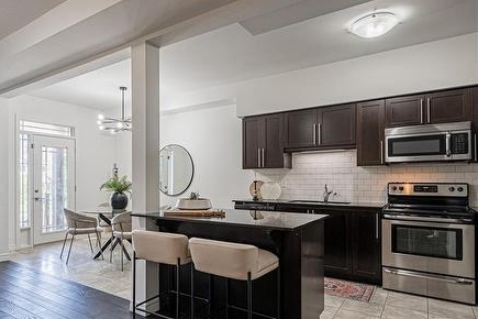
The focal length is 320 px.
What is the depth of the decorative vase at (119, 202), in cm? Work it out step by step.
Edge pixels: (119, 191), (119, 211)
Physical size ≈ 29.8 cm
Size in the image = 211 - 191 = 20 px
Distance = focal length · physical size / size in the image = 320 · 29.8 / 20 = 476.8 cm
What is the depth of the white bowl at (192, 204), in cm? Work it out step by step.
Edge pixels: (177, 203), (211, 203)
Physical size ≈ 32.6 cm
Size in the image = 211 - 177 = 34 px
Distance = focal length · physical size / size in the image = 320 · 32.6 / 34 = 306.8 cm
